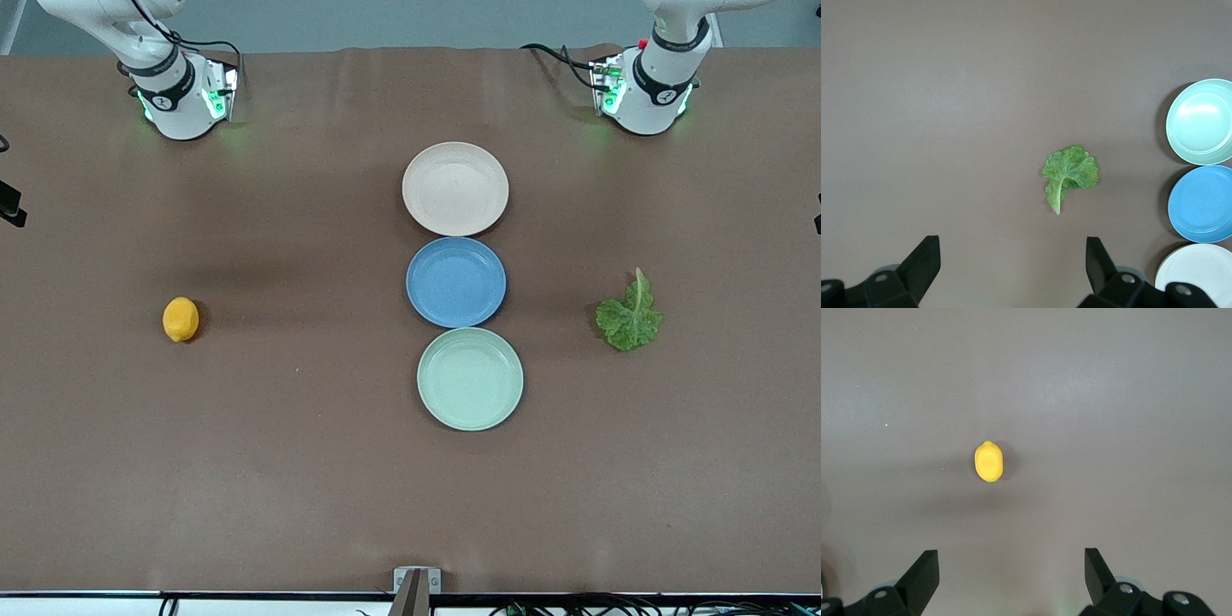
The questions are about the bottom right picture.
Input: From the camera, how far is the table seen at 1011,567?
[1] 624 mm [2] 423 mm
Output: 1
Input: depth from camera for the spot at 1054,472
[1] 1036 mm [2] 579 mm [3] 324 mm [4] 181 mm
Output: 2
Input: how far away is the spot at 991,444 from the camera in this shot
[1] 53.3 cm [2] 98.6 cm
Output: 1
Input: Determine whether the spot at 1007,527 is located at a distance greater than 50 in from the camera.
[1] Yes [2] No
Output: 2
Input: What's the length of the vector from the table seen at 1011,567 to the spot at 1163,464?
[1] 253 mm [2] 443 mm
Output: 2
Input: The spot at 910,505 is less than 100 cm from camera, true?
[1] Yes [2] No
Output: 1
